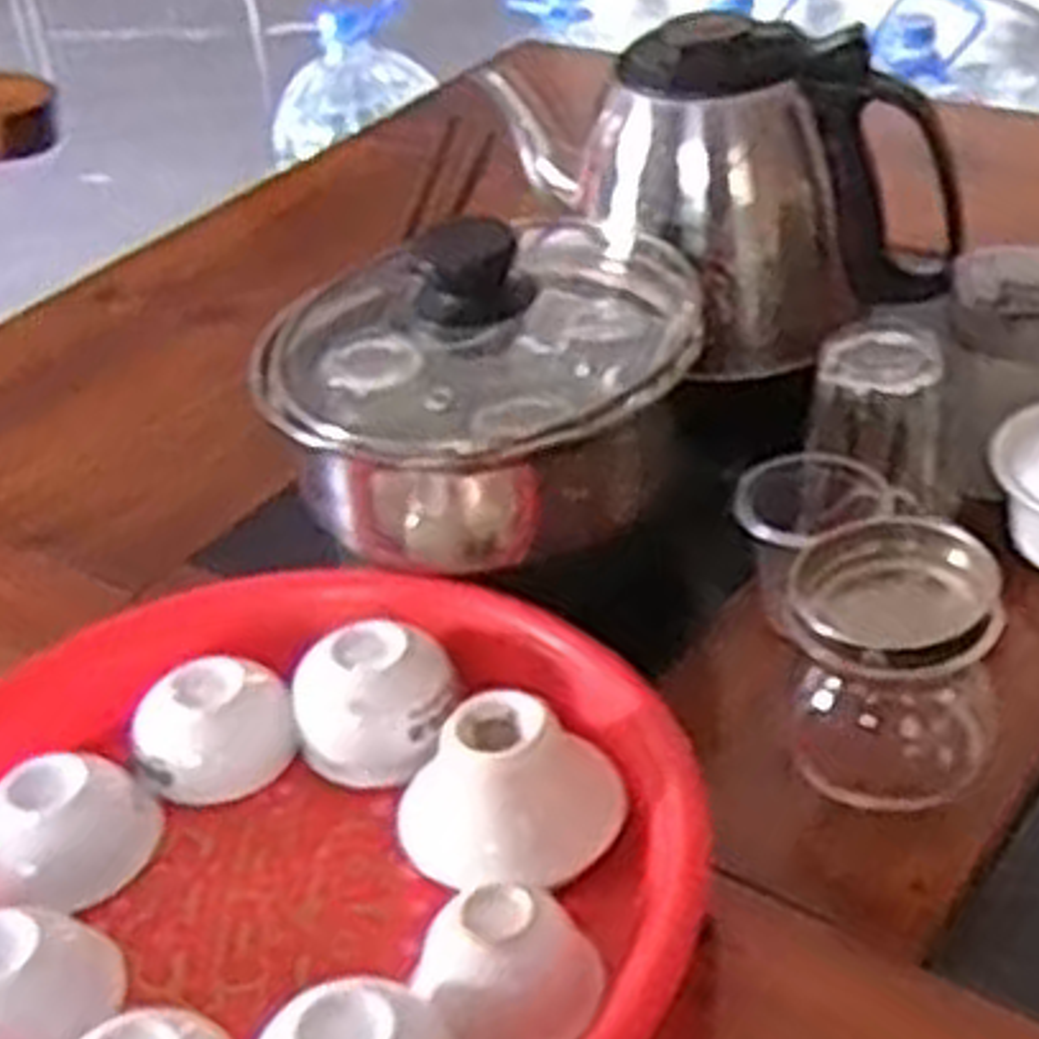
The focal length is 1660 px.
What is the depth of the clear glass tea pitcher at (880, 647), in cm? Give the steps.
Endpoints: (894, 514), (894, 813)
True size ≈ 9.2 cm
Size in pixels = 813 − 514 = 299 px
Distance = focal length × true size ÷ size in pixels = 1660 × 9.2 ÷ 299 = 51.1 cm
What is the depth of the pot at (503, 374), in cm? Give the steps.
Endpoints: (249, 371), (691, 371)
True size ≈ 16.9 cm
Size in pixels = 691 − 249 = 442 px
Distance = focal length × true size ÷ size in pixels = 1660 × 16.9 ÷ 442 = 63.5 cm
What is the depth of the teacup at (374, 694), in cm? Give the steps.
Endpoints: (374, 618), (374, 790)
True size ≈ 5.7 cm
Size in pixels = 790 − 618 = 172 px
Distance = focal length × true size ÷ size in pixels = 1660 × 5.7 ÷ 172 = 55.0 cm
